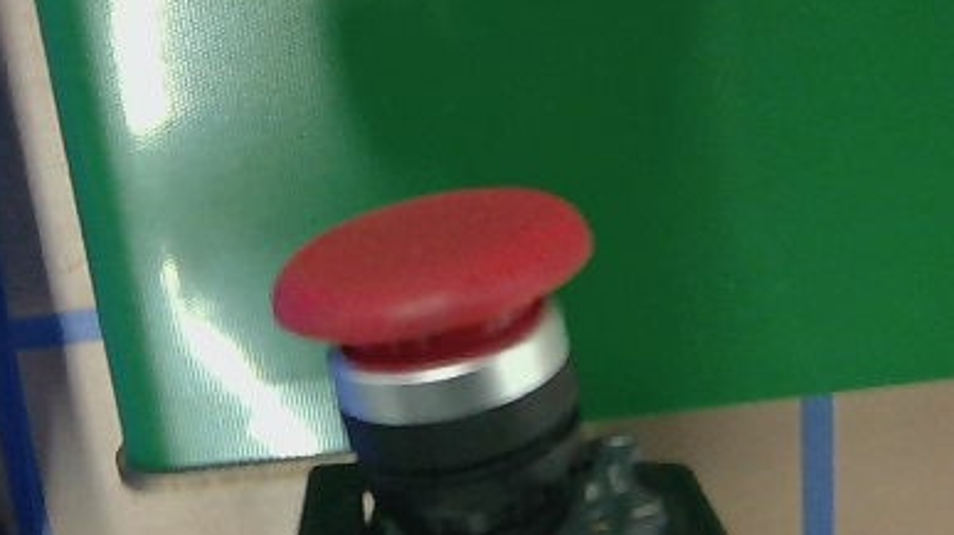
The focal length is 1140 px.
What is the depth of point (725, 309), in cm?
26.4
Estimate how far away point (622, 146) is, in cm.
25.4
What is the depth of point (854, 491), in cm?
35.5
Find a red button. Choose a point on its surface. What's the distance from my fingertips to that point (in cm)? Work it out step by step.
Where the fingertips would meet: at (516, 530), depth ≈ 16.0 cm
Red button: at (435, 265), depth ≈ 13.7 cm
Forward = object depth − fingertip depth = 13.7 − 16.0 = -2.3 cm
Right of the fingertips ≈ -1.2 cm
Down from the fingertips ≈ -4.0 cm
Straight-line distance = √(forward² + right² + down²) = √((-2.3)² + (-1.2)² + (-4.0)²) = 4.8 cm
